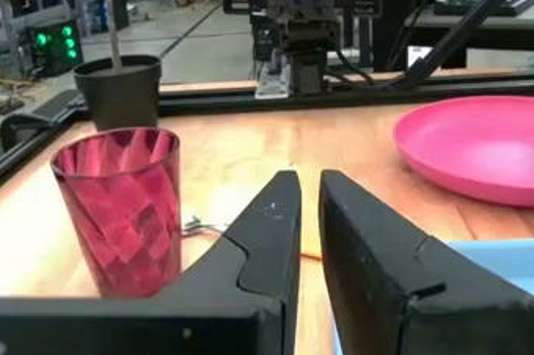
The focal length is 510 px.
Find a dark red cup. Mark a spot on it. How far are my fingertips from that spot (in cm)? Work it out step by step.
Where the fingertips would meet: at (312, 202), depth ≈ 11.0 cm
Dark red cup: at (109, 193), depth ≈ 32.5 cm
Ahead = object depth − fingertip depth = 32.5 − 11.0 = 21.5 cm
Right of the fingertips ≈ -11.0 cm
Down from the fingertips ≈ 3.2 cm
Total distance = √(ahead² + right² + down²) = √(21.5² + (-11.0)² + 3.2²) = 24.4 cm
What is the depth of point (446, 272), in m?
0.064
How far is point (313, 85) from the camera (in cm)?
76.6
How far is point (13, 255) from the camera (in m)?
0.449
